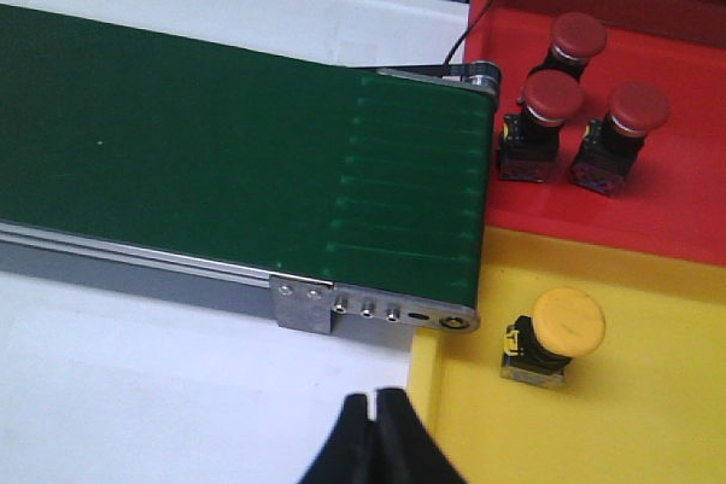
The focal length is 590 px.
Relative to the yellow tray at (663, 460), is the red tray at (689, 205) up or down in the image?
up
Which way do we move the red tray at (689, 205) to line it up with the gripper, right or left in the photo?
left
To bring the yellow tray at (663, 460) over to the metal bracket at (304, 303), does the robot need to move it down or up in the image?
up
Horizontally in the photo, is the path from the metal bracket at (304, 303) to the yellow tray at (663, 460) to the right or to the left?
right
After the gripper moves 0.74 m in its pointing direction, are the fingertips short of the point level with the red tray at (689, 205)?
no
